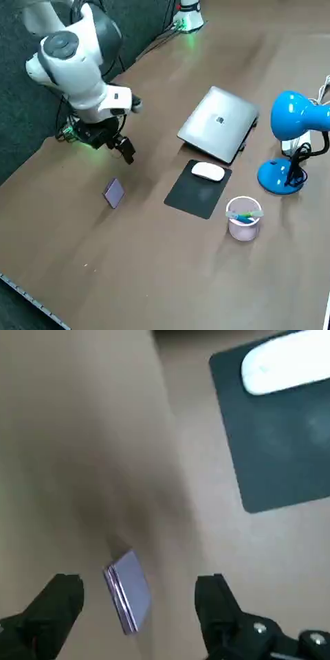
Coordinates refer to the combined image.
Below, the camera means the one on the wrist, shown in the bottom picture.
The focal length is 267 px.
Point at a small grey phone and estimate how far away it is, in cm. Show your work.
Position in the image: (128, 591)
Edge pixels: (118, 559), (141, 625)
Apparent span = √((141 − 118)² + (625 − 559)²) = 70 px
True span ≈ 7.7 cm
Depth = focal length × true span / apparent span = 267 × 7.7 / 70 = 29.4 cm
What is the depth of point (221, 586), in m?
0.13
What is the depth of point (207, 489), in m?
0.34
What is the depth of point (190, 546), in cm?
34.9
